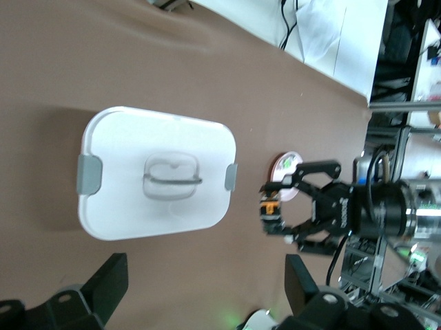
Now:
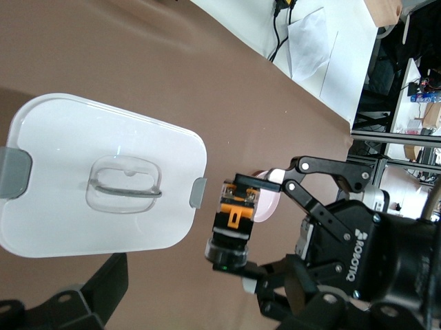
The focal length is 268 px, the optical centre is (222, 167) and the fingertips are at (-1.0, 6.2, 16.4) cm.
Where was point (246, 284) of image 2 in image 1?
[286, 237]
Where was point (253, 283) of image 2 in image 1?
[290, 236]
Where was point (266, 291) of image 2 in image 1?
[299, 239]
